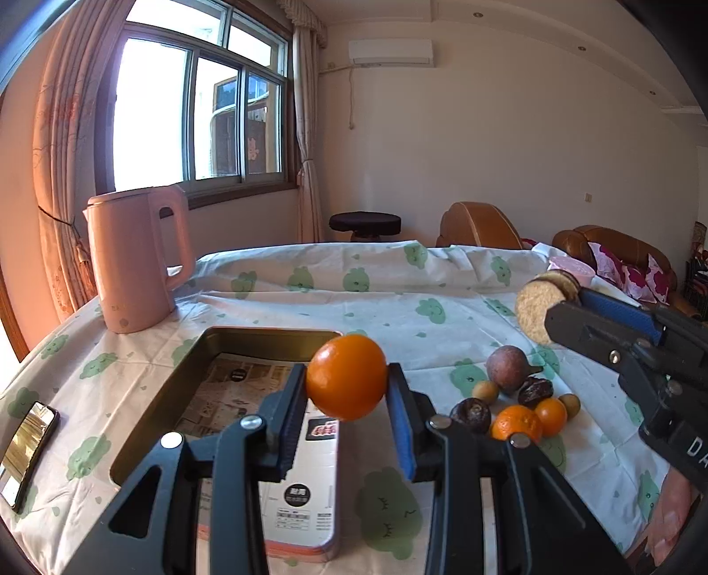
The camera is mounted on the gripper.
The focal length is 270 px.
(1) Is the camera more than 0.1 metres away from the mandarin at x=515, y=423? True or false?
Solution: True
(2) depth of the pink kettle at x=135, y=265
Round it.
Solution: About 0.30 metres from the camera.
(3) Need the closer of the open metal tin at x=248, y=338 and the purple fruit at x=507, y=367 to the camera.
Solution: The purple fruit is nearer.
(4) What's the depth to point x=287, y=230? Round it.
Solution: 2.20 metres or so.
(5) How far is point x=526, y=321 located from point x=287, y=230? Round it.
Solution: Roughly 2.26 metres in a straight line.
